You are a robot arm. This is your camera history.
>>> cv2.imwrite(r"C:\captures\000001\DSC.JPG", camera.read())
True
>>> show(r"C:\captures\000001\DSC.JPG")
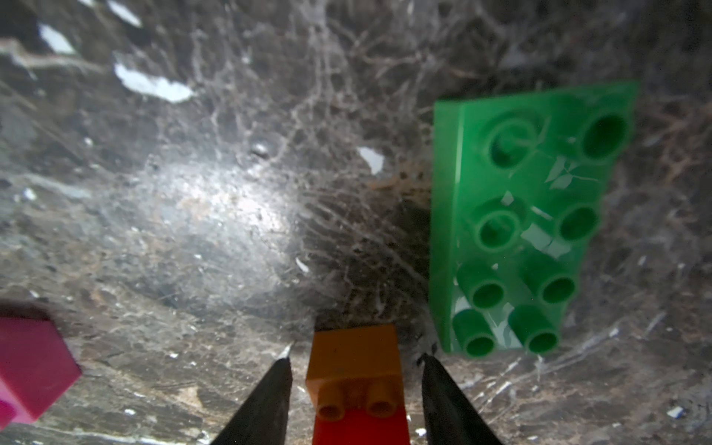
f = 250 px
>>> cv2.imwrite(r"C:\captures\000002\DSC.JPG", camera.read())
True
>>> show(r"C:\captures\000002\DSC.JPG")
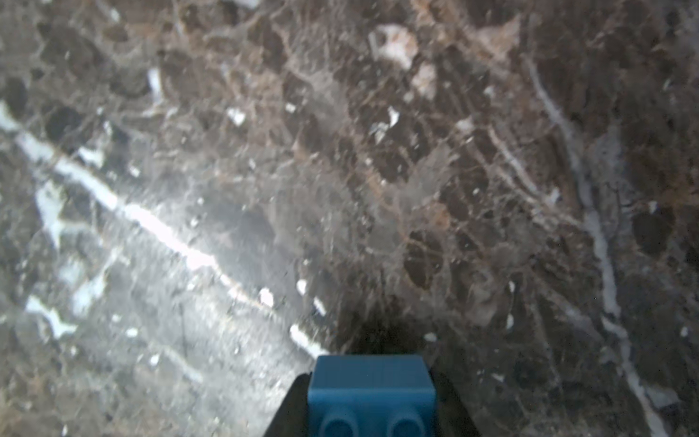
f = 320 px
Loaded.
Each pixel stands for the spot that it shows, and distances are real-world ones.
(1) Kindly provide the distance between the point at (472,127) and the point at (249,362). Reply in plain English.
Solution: The Euclidean distance from the point at (472,127) to the point at (249,362) measures 11.2 cm.
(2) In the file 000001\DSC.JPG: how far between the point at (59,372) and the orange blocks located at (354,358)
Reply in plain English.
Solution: In the real scene, the point at (59,372) and the orange blocks located at (354,358) are separated by 12.5 cm, point to point.
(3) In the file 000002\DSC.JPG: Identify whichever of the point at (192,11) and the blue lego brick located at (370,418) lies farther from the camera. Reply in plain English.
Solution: Of the point at (192,11) and the blue lego brick located at (370,418), the one sitting further away is the point at (192,11).
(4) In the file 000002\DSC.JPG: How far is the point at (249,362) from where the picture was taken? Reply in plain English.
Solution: Looking through the camera, the point at (249,362) is about 12.0 cm away.
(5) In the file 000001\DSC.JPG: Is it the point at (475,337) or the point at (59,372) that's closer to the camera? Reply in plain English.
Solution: Weighing the point at (475,337) against the point at (59,372) for camera distance, the nearer is the point at (475,337).
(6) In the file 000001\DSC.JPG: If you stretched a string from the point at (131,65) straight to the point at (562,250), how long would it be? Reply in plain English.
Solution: From the point at (131,65) to the point at (562,250) it is 11.1 cm.
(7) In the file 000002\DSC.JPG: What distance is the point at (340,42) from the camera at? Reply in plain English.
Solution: The point at (340,42) is at a depth of 10.8 cm.
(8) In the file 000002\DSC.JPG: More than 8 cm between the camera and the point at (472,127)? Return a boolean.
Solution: true
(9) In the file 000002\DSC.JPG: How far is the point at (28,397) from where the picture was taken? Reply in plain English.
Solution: Relative to the camera, the point at (28,397) sits at a depth of 12.4 cm.
